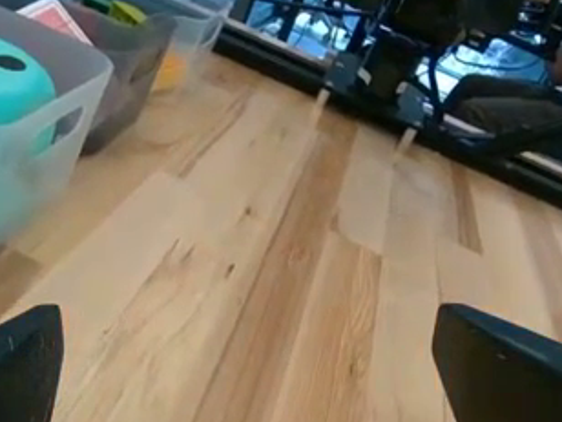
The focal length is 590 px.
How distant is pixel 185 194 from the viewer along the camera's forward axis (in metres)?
0.41

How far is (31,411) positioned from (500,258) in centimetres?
49.8

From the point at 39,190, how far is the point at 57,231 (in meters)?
0.03

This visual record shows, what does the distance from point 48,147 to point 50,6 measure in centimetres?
16.4

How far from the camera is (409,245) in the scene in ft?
1.58

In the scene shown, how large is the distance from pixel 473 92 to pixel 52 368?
2379 millimetres

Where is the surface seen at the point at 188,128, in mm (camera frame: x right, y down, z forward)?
(-80, -70, 502)

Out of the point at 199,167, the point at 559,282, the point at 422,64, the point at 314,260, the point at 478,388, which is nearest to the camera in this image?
the point at 478,388

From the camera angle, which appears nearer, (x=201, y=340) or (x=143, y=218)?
(x=201, y=340)

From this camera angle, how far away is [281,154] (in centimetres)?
53.4

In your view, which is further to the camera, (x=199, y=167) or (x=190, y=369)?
(x=199, y=167)

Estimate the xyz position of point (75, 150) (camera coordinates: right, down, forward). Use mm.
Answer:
(-121, -35, 337)

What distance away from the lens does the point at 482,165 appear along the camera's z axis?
71.0 cm

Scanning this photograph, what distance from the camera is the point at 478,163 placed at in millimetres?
710

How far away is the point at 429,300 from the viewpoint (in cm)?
42.3

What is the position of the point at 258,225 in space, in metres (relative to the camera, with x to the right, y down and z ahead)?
(-0.017, 0.010, 0.414)

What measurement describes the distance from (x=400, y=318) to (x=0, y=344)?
1.095 feet

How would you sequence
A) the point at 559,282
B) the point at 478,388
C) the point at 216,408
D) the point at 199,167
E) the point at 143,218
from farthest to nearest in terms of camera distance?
the point at 559,282 > the point at 199,167 > the point at 143,218 > the point at 216,408 > the point at 478,388

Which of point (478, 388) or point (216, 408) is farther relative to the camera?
point (216, 408)

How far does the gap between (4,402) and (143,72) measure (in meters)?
0.38

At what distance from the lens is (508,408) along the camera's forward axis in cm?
9.0

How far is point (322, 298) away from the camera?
37.2 centimetres

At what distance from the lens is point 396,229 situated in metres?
0.50
